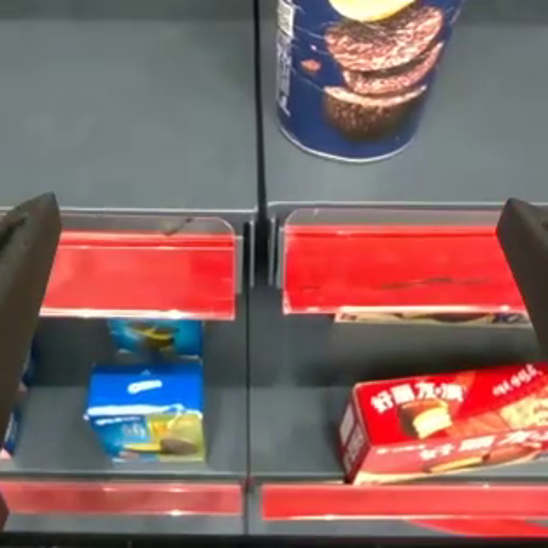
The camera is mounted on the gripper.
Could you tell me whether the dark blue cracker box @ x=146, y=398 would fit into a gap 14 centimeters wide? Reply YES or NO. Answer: YES
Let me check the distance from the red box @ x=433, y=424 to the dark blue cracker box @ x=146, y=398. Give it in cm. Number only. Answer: 24.9
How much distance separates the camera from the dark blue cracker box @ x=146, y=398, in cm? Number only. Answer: 48.0
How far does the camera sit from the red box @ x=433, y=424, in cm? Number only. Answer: 49.2
